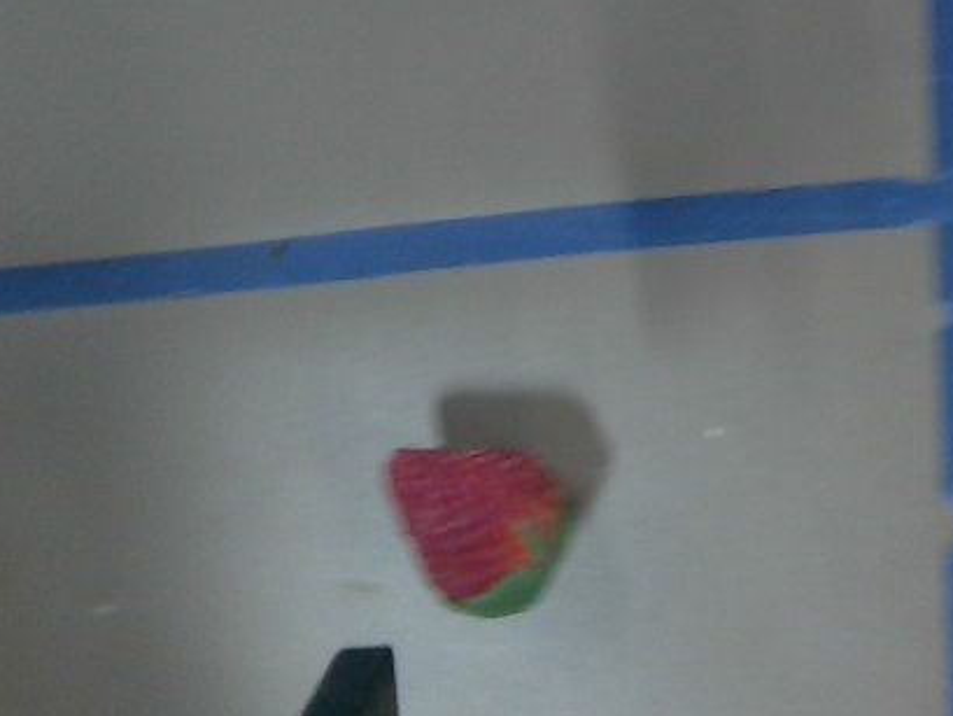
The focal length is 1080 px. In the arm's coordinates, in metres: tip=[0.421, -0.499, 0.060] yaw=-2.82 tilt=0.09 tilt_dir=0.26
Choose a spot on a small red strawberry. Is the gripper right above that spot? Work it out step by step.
Small red strawberry: pixel (481, 511)
Where the gripper would land: (728, 524)
Offset right in the image ≈ -0.048 m
Offset up in the image ≈ 0.008 m
Image right, in the arm's axes = (cos(yaw), sin(yaw)) = (cos(-2.82), sin(-2.82)) = (-0.949, -0.316)
Image up, in the arm's axes = (-sin(yaw), cos(yaw)) = (0.316, -0.949)
Move = offset right · image right + offset up · image up = -0.048 · (-0.949, -0.316) + 0.008 · (0.316, -0.949) = (0.048, 0.008) m
Target = tip + move = (0.421, -0.499) + (0.048, 0.008) = (0.469, -0.491) m
Distance to move = √(0.048² + 0.008²) = 0.049 m
Lined up (within 0.02 m)? 0.049 ≥ 0.02, so no
